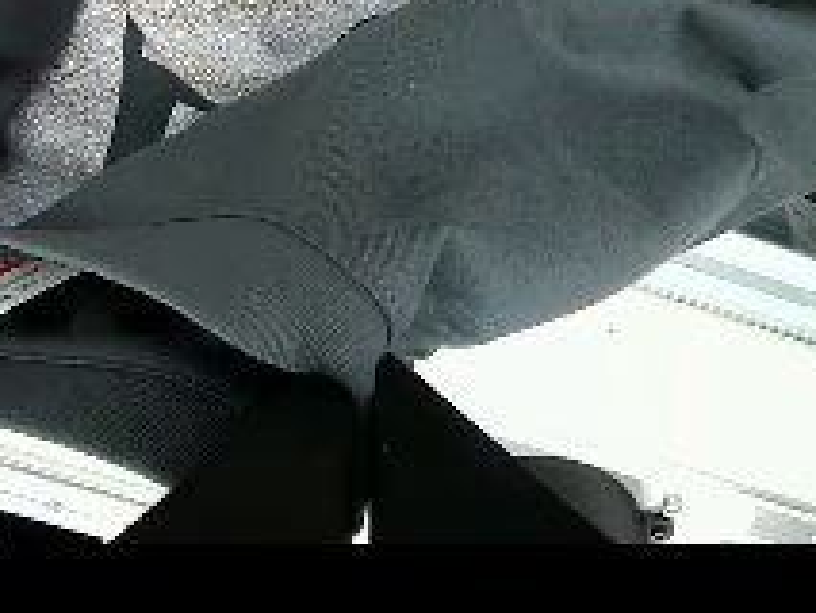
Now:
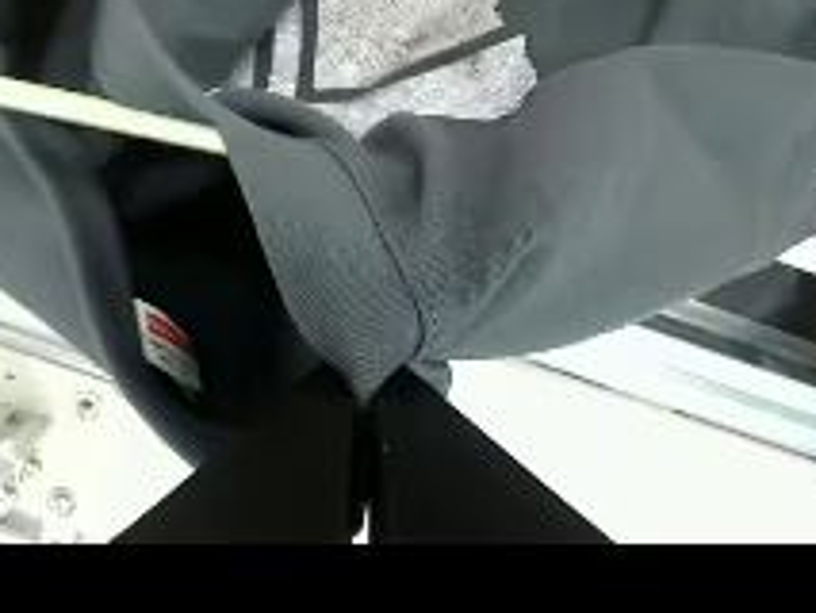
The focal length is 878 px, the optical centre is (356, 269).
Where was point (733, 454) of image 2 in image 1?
[780, 363]
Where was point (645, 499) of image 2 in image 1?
[664, 413]
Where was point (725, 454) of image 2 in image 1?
[770, 363]
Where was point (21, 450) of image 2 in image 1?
out of view
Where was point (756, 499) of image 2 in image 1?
[801, 413]
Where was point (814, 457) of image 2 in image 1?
out of view
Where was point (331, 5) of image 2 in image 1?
out of view
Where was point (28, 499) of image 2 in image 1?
out of view
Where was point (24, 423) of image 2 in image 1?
out of view
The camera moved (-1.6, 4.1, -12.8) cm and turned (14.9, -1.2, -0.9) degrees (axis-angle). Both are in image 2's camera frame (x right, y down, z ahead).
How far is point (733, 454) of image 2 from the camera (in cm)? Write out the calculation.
Match in image 1: (780, 363)
Lens distortion: small
Corrected for the turn = (780, 363) rotated by (-14.9, 1.2, 0.9) degrees = (829, 616)
Disparity in y = 616 - 454 = 162 px
Pixels from centre = 616 - 269 = 347 px
Depth = (focal length * move down - pixels from centre * move ahead) / disparity = (878 * 4.1 - 347 * (-12.8)) / 162 = (3599.8 - (-4441.6)) / 162 = 8041.4 / 162 = 49.6 cm
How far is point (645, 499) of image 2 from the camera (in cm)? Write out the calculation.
Match in image 1: (664, 413)
Lens distortion: small
Corrected for the turn = (664, 413) rotated by (-14.9, 1.2, 0.9) degrees = (707, 672)
Disparity in y = 672 - 499 = 173 px
Pixels from centre = 672 - 269 = 403 px
Depth = (focal length * move down - pixels from centre * move ahead) / disparity = (878 * 4.1 - 403 * (-12.8)) / 173 = (3599.8 - (-5158.4)) / 173 = 8758.2 / 173 = 50.6 cm
